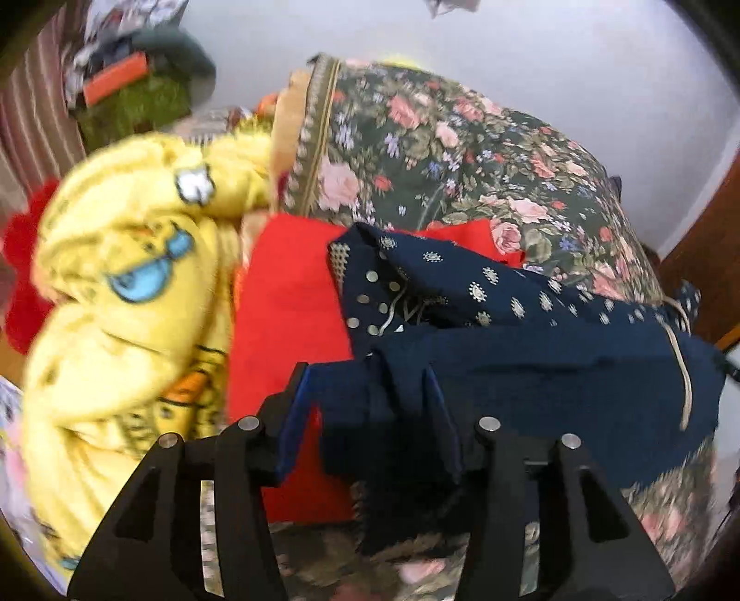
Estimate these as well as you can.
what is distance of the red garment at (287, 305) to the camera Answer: 19.0 cm
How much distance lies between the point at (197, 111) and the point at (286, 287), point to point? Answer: 150.9 cm
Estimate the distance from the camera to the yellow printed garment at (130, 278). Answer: 14.4 cm
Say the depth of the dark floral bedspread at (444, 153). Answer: 33.0 cm
